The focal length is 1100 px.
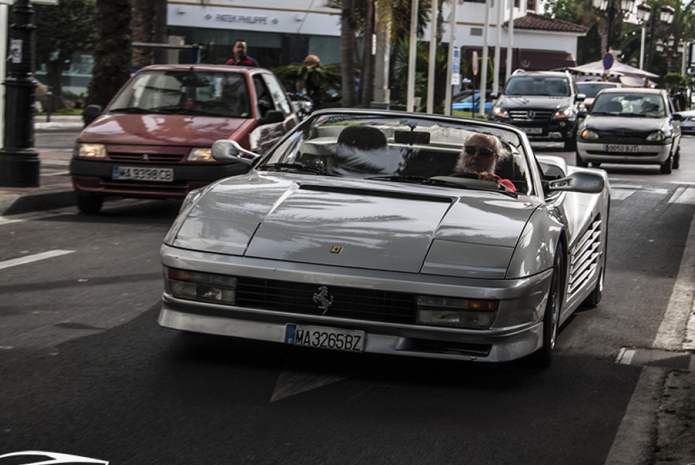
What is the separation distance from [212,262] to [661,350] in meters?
2.89

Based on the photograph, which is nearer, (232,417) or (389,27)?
(232,417)

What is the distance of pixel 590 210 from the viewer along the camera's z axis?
286 inches

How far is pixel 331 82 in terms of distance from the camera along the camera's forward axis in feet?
108

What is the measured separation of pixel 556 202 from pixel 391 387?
1.82 metres

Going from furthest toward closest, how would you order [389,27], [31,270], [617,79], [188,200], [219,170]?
[617,79] > [389,27] > [219,170] > [31,270] > [188,200]

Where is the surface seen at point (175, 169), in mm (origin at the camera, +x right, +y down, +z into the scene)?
(-1774, -649, 11391)

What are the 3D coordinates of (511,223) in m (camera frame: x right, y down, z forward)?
(0.81, -0.05, 5.45)

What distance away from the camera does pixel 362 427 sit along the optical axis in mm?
4567

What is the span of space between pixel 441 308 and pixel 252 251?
0.92 metres

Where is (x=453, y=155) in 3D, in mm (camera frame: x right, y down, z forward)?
(611, -445, 6383)

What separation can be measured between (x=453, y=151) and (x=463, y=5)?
55163 millimetres

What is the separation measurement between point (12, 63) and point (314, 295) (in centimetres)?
908

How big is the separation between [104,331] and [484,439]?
255 centimetres

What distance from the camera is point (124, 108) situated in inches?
493

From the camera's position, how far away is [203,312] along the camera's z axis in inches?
209

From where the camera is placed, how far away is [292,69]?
3232 cm

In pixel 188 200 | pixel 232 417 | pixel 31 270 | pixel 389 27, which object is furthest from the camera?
pixel 389 27

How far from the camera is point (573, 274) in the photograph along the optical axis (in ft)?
21.4

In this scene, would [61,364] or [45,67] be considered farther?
[45,67]

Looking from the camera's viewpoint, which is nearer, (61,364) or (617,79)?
(61,364)

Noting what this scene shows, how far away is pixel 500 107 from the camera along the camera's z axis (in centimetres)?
2738

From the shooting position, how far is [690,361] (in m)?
6.26
